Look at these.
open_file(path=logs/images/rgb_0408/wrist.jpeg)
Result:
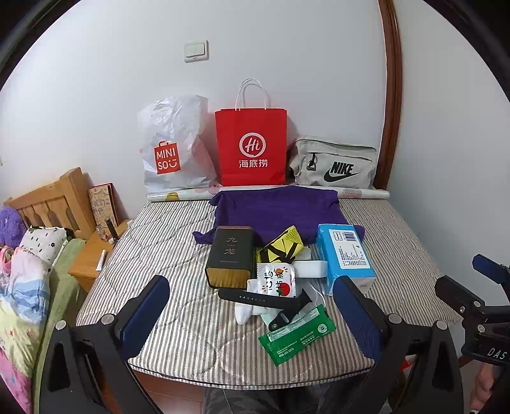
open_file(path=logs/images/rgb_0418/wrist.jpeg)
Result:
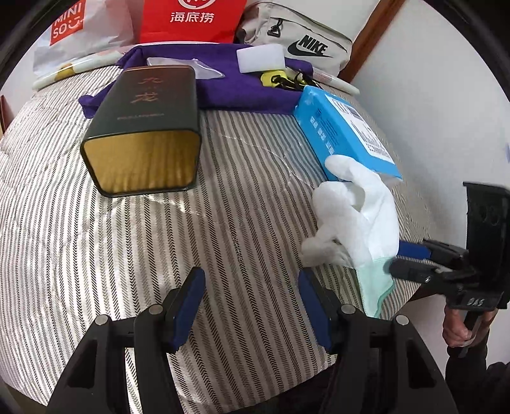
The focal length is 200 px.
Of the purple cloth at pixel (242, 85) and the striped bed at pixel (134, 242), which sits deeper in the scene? purple cloth
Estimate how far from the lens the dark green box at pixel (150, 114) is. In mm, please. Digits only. 94
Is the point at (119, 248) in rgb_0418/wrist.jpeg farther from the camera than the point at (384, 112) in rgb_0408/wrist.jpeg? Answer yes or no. No.
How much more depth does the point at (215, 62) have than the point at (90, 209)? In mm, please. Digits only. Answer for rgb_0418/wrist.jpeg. 161
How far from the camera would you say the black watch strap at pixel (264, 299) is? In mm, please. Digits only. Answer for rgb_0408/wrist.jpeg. 289
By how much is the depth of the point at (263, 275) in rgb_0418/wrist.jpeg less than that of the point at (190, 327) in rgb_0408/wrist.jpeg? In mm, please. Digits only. 147
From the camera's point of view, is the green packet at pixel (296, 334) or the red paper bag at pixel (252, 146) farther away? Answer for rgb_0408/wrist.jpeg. red paper bag
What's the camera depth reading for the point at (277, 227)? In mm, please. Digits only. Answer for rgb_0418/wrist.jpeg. 164
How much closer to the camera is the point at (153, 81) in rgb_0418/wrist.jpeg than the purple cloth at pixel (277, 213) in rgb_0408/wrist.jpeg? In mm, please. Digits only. 439
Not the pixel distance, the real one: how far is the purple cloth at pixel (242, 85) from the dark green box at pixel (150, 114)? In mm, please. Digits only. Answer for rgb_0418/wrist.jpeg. 151
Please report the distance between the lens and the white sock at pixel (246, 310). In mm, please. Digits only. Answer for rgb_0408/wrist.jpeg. 288
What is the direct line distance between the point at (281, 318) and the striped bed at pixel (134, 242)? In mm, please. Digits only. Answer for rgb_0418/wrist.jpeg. 120
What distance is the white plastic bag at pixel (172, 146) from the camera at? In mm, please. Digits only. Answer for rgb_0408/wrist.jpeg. 534
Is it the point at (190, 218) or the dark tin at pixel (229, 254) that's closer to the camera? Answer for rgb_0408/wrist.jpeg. dark tin at pixel (229, 254)
